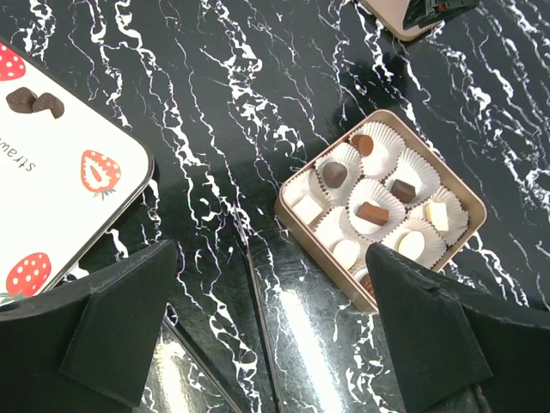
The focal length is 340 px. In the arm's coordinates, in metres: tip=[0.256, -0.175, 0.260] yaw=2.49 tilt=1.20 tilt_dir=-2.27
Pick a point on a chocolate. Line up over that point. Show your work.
Chocolate: pixel (335, 172)
Spot straight below the gripper: (247, 296)
Error right in the image ≈ 0.103 m
Error up in the image ≈ 0.149 m
Image right, in the arm's axes = (cos(yaw), sin(yaw)) = (cos(2.49), sin(2.49)) = (-0.795, 0.606)
Image up, in the arm's axes = (-sin(yaw), cos(yaw)) = (-0.606, -0.795)
Move = error right × image right + error up × image up = 0.103 × (-0.795, 0.606) + 0.149 × (-0.606, -0.795) = (-0.172, -0.056) m
Target = tip + move = (0.256, -0.175) + (-0.172, -0.056) = (0.084, -0.231) m
Length of the move = √((-0.172)² + (-0.056)²) = 0.181 m
Lined up before the move (within 0.02 m)? 0.181 ≥ 0.02, so no
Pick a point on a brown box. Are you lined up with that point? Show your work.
Brown box: pixel (473, 204)
Spot straight below the gripper: (247, 296)
Error right in the image ≈ 0.263 m
Error up in the image ≈ 0.106 m
Image right, in the arm's axes = (cos(yaw), sin(yaw)) = (cos(2.49), sin(2.49)) = (-0.795, 0.606)
Image up, in the arm's axes = (-sin(yaw), cos(yaw)) = (-0.606, -0.795)
Move = error right × image right + error up × image up = 0.263 × (-0.795, 0.606) + 0.106 × (-0.606, -0.795) = (-0.273, 0.075) m
Target = tip + move = (0.256, -0.175) + (-0.273, 0.075) = (-0.017, -0.100) m
Length of the move = √((-0.273)² + 0.075²) = 0.283 m
Lined up (within 0.02 m)? 0.283 ≥ 0.02, so no
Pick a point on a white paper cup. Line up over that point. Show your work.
White paper cup: pixel (369, 189)
Spot straight below the gripper: (247, 296)
Error right in the image ≈ 0.146 m
Error up in the image ≈ 0.127 m
Image right, in the arm's axes = (cos(yaw), sin(yaw)) = (cos(2.49), sin(2.49)) = (-0.795, 0.606)
Image up, in the arm's axes = (-sin(yaw), cos(yaw)) = (-0.606, -0.795)
Move = error right × image right + error up × image up = 0.146 × (-0.795, 0.606) + 0.127 × (-0.606, -0.795) = (-0.193, -0.012) m
Target = tip + move = (0.256, -0.175) + (-0.193, -0.012) = (0.063, -0.187) m
Length of the move = √((-0.193)² + (-0.012)²) = 0.193 m
Lined up before the move (within 0.02 m)? 0.193 ≥ 0.02, so no
